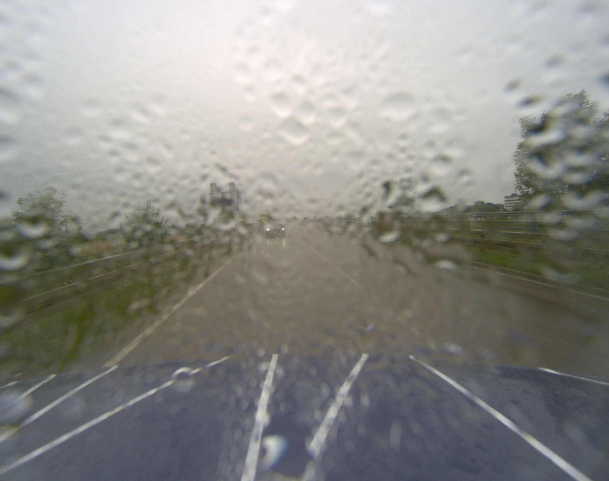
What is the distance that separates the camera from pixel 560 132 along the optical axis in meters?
13.0

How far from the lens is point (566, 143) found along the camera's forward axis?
12228mm

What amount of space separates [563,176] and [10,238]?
72.4 ft

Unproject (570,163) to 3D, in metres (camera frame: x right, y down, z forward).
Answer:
(11.49, -3.40, 12.78)

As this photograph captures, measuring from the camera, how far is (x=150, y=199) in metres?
23.7

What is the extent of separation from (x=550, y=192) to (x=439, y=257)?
8191 mm

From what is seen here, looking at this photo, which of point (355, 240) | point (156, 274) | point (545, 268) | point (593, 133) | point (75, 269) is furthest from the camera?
point (355, 240)

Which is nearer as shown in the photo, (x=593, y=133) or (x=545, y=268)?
(x=545, y=268)

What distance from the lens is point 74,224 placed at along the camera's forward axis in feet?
31.4

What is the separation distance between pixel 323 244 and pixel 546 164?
1121 centimetres

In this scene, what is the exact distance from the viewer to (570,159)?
12.5 m

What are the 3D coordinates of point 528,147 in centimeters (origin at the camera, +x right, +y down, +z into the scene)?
(1068, -452, 1384)

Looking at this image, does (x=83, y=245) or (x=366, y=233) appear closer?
(x=83, y=245)

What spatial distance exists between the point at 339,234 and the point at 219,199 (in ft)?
39.7

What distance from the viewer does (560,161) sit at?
42.2 feet

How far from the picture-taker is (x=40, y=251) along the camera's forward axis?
28.2ft

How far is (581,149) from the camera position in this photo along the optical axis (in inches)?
484

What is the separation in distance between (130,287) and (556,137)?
1756 centimetres

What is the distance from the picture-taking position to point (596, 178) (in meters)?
12.7

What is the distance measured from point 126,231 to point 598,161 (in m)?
30.2

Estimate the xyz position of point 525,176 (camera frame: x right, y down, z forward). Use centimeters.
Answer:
(1062, -318, 1406)

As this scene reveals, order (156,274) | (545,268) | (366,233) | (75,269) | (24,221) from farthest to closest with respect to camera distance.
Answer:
(366,233) → (75,269) → (24,221) → (545,268) → (156,274)

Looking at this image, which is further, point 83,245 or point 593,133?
point 593,133
